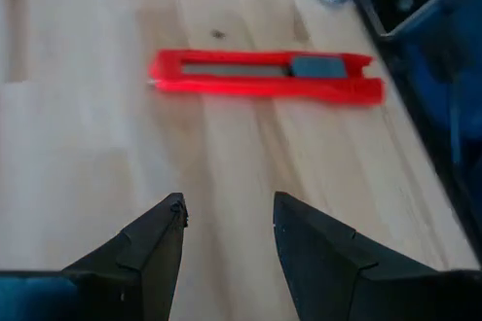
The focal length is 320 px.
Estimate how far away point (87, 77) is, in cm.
16.7
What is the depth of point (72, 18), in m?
0.178
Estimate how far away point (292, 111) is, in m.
0.191
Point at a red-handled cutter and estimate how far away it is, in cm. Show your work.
Location: (319, 76)
Endpoints: (151, 65), (381, 81)
Size in the image = √((381 − 151)² + (81 − 65)²) = 231 px
Physical size ≈ 14.2 cm
Distance from the camera = focal length × physical size / size in the image = 320 × 14.2 / 231 = 19.7 cm
